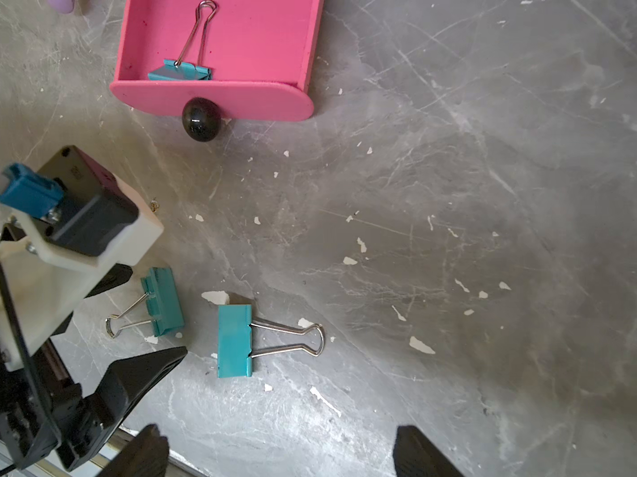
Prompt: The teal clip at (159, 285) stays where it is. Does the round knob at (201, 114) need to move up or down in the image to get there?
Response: down

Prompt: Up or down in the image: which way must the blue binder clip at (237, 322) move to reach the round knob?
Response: up

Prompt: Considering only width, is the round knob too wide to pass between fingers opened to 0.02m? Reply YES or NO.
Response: YES

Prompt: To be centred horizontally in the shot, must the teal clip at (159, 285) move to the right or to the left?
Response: right

